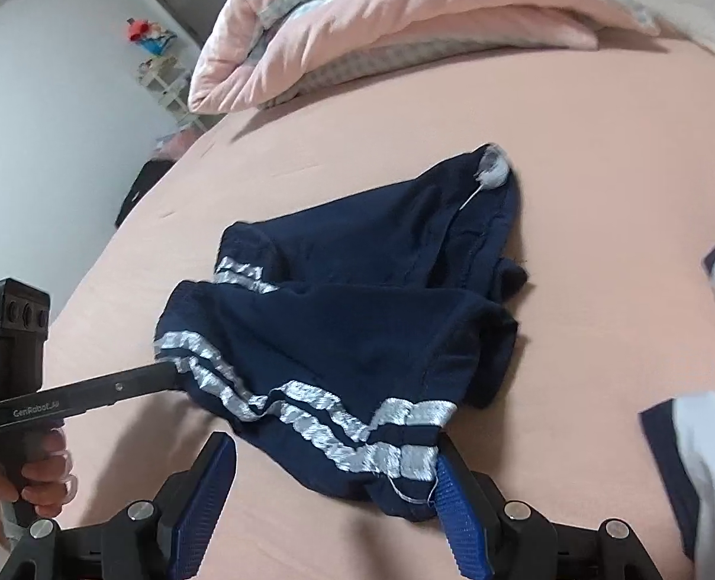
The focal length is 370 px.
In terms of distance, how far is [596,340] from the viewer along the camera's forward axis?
0.140m

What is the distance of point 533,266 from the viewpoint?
184mm

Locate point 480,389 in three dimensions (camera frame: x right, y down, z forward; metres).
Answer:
(0.055, 0.042, 0.150)

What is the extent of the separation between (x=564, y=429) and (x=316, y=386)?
0.119 m

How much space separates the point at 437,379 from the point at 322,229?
0.595ft

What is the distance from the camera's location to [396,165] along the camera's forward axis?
33.3cm

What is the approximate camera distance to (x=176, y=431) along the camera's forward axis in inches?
9.28

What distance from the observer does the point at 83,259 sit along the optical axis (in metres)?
1.722

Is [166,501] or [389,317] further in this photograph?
[389,317]

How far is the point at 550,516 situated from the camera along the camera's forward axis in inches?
4.03

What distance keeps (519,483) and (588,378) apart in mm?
54

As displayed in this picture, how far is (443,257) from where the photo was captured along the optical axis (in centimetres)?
20.3

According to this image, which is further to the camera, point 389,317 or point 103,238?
point 103,238

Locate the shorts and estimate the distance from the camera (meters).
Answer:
[363, 310], 0.172 meters

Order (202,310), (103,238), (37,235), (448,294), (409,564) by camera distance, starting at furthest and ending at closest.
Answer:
1. (103,238)
2. (37,235)
3. (202,310)
4. (448,294)
5. (409,564)

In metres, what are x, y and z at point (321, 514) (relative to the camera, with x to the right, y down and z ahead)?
(-0.016, 0.104, 0.146)

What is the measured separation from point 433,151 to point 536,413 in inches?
10.10

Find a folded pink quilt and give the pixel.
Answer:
(392, 9)

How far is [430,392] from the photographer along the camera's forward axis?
0.121 metres
